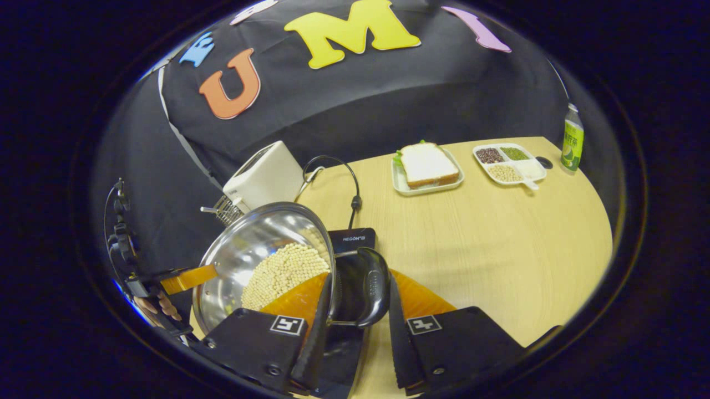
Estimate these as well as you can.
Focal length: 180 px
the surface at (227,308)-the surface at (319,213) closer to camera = The surface at (227,308)
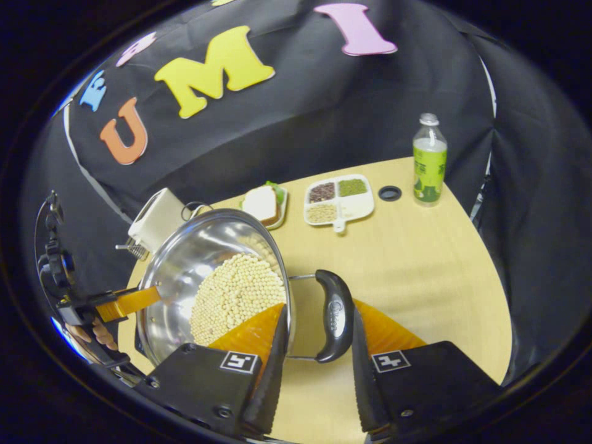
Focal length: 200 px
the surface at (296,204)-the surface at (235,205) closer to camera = The surface at (296,204)
